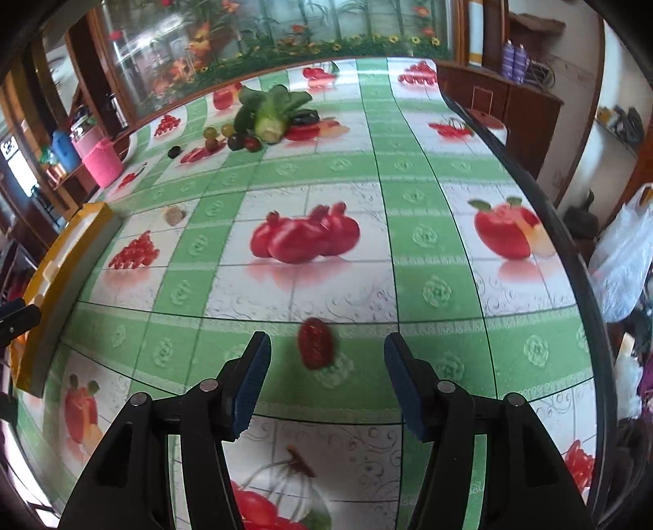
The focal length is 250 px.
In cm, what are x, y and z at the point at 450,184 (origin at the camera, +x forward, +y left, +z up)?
(21.0, -12.1, 8.4)

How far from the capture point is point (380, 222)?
0.633 feet

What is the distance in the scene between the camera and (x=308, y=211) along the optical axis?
0.21 metres

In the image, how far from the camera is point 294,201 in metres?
0.22

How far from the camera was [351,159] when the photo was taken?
0.25m

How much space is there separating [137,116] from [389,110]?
149.4 centimetres

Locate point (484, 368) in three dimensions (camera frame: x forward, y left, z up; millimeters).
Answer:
(118, -94, -57)

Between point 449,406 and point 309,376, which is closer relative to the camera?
point 449,406

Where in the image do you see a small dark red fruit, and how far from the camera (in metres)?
[315,348], 0.141 metres

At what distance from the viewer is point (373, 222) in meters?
0.19

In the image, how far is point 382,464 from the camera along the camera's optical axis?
9.9 centimetres

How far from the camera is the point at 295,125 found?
32.5 cm

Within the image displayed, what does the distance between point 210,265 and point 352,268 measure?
11.5cm

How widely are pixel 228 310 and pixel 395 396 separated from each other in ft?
0.40

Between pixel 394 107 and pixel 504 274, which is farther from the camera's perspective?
pixel 394 107

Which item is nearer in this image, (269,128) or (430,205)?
(430,205)

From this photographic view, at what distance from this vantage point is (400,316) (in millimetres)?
147

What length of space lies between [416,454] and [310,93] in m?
0.53
